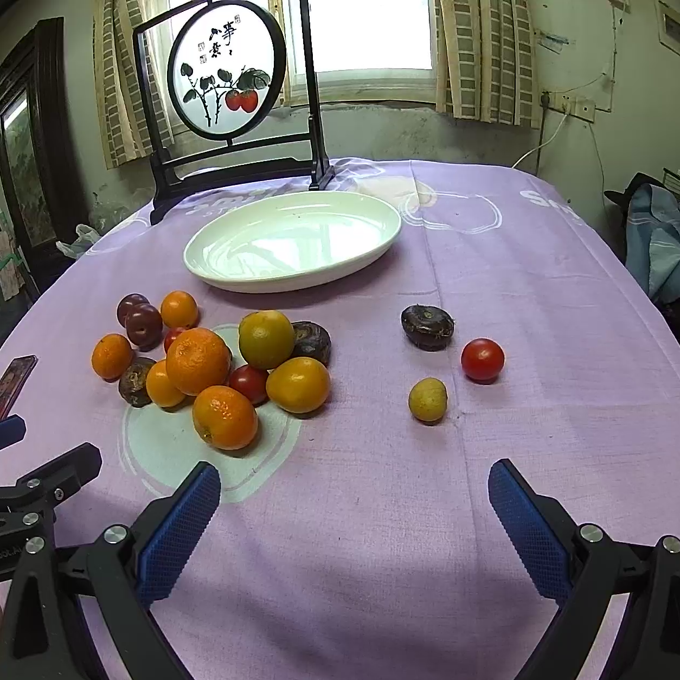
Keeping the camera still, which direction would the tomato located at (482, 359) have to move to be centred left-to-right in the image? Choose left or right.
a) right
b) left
b)

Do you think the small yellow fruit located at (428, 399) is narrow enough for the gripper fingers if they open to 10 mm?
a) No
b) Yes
a)

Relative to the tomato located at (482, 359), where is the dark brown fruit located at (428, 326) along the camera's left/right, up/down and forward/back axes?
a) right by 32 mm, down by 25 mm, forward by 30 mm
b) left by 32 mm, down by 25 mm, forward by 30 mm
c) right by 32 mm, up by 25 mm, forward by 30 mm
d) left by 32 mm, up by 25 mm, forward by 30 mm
d)

